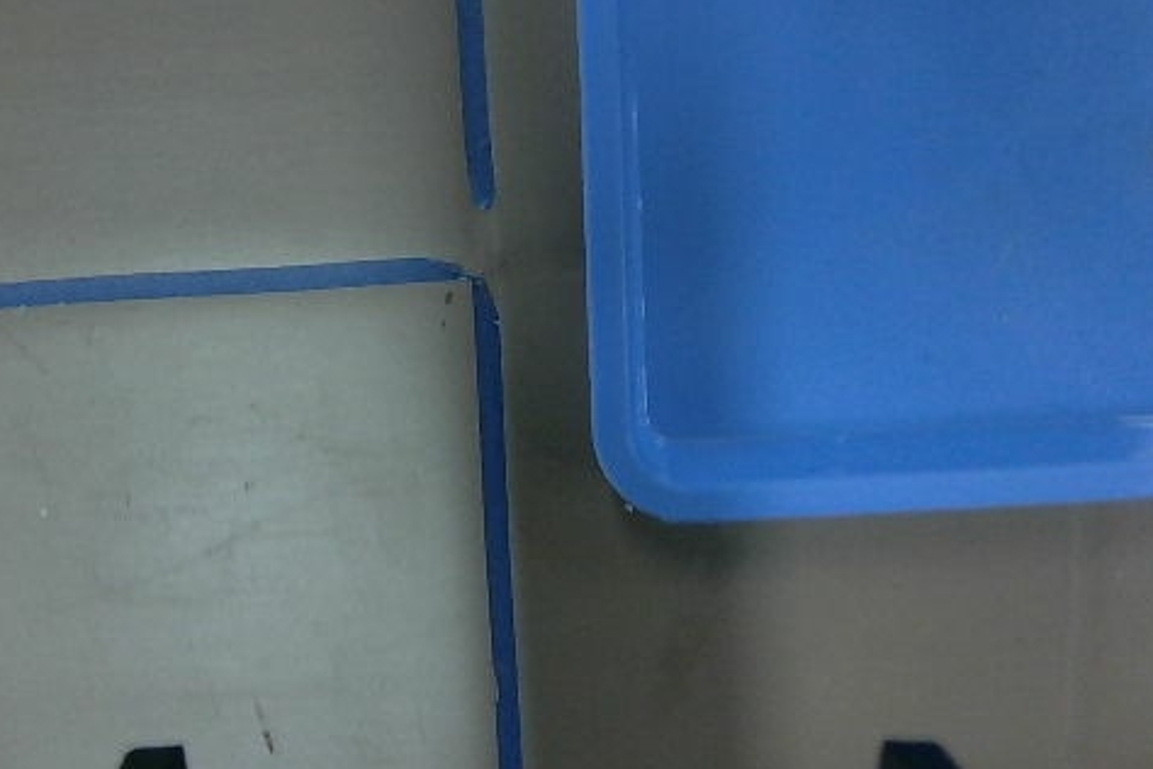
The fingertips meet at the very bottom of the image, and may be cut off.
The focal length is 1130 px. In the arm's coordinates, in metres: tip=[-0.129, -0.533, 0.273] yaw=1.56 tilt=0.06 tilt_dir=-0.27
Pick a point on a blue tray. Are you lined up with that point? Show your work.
Blue tray: pixel (901, 10)
Spot straight below the gripper: (493, 372)
Offset right in the picture: about 0.157 m
Offset up in the picture: about 0.140 m
Picture right, in the arm's axes = (cos(yaw), sin(yaw)) = (cos(1.56), sin(1.56)) = (0.011, 1.000)
Picture up, in the arm's axes = (-sin(yaw), cos(yaw)) = (-1.000, 0.011)
Move = offset right * picture right + offset up * picture up = 0.157 * (0.011, 1.000) + 0.140 * (-1.000, 0.011) = (-0.138, 0.159) m
Goal = tip + move = (-0.129, -0.533) + (-0.138, 0.159) = (-0.267, -0.374) m
Length of the move = sqrt((-0.138)^2 + 0.159^2) = 0.211 m
Lined up (within 0.02 m)? 0.211 >= 0.02, so no
